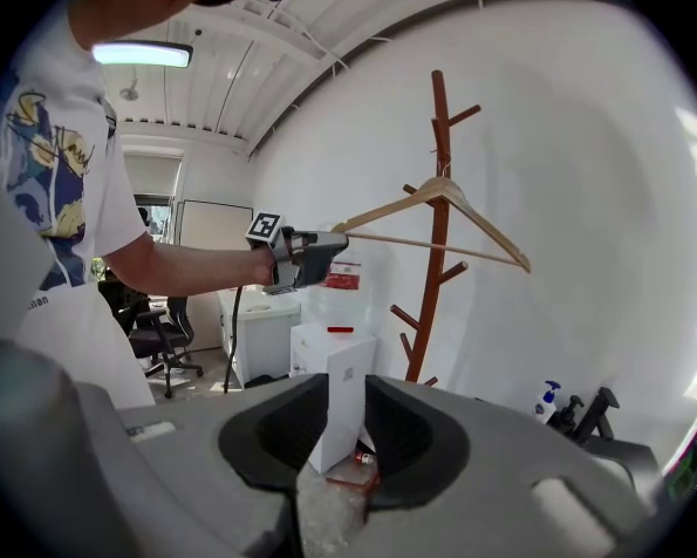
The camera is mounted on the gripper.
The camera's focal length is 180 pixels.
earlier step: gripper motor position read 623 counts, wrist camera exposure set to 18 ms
Estimate how far from the lens the spot at pixel (274, 138) is. Answer in centimetres. Answer: about 172.1 centimeters
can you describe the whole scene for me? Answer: it's a bright white room seen through a fisheye lens, with black gripper jaws at the bottom and a wooden coat stand with a hanger in front of a white wall. someone in a white t-shirt with a colourful print reaches in from the left with a gripper device that has a black and white marker on it. there are white cabinets and a black office chair further back, and a few pump bottles on the right.
Please report the distance between the lens and the spot at pixel (325, 197). Answer in centimetres. Answer: about 103.6 centimeters
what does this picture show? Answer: a person holding a gripper device up to a wooden hanger by a reddish-brown coat stand in a white room, seen from above another gripper's black jaws.
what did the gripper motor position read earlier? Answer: 623 counts
i need the depth for the white box located at (342, 388)
Answer in centimetres. Answer: about 66.8 centimeters
Report the depth value at the spot at pixel (287, 220). Answer in centimetres. Answer: about 138.8 centimeters
